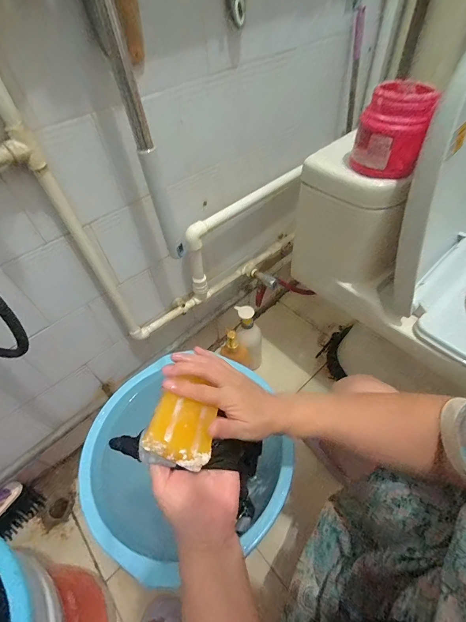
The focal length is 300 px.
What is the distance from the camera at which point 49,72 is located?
0.378m

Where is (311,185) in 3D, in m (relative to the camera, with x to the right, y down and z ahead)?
(0.146, -0.231, 0.555)

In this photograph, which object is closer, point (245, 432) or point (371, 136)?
point (245, 432)

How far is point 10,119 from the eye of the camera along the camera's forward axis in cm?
36.7

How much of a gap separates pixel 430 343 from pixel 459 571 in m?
0.376

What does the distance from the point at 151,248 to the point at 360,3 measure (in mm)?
722

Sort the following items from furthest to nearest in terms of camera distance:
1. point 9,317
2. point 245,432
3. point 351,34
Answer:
point 351,34 → point 9,317 → point 245,432

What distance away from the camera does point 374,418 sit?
14.53 inches

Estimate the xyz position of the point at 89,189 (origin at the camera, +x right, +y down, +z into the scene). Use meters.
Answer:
(-0.245, -0.206, 0.510)

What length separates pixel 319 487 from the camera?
778 millimetres

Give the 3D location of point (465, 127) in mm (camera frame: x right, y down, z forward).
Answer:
(377, -297, 487)

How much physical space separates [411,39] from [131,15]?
2.845 ft

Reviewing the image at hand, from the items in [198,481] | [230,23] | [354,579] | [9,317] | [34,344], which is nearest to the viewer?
[198,481]

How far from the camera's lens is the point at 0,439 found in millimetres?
649

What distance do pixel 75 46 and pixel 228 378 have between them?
45.5 cm

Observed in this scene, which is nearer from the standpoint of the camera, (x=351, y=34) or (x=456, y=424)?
(x=456, y=424)

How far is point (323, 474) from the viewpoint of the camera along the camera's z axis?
0.787 meters

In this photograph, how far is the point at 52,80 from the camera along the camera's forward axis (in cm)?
38.6

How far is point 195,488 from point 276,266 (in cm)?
73.6

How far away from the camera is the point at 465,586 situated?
0.246 metres

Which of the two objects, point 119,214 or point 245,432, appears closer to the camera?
point 245,432

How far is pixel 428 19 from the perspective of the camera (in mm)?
748

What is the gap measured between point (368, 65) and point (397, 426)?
3.126 feet
